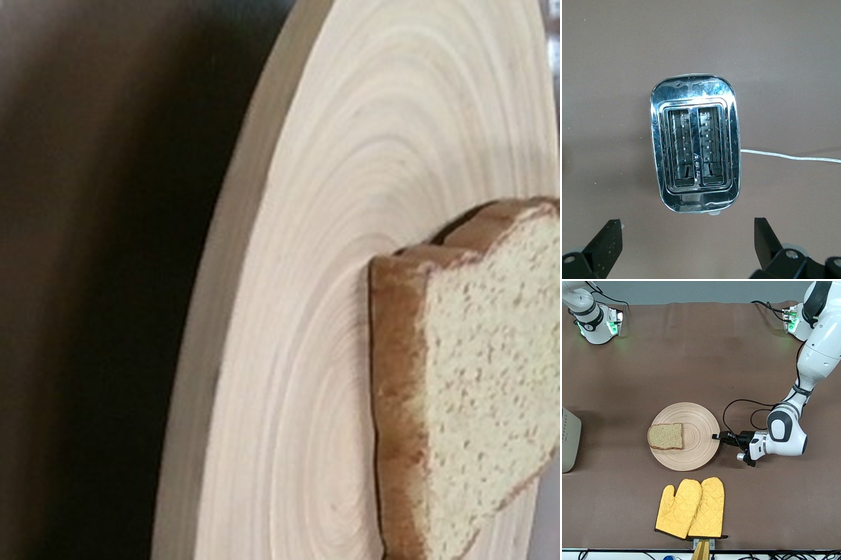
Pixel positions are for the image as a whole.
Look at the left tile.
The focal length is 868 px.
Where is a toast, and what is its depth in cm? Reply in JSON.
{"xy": [487, 382], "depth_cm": 29.5}
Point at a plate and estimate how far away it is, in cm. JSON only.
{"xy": [309, 304], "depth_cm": 21.6}
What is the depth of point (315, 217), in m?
0.20
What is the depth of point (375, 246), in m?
0.25
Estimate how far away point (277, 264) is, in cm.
18.2
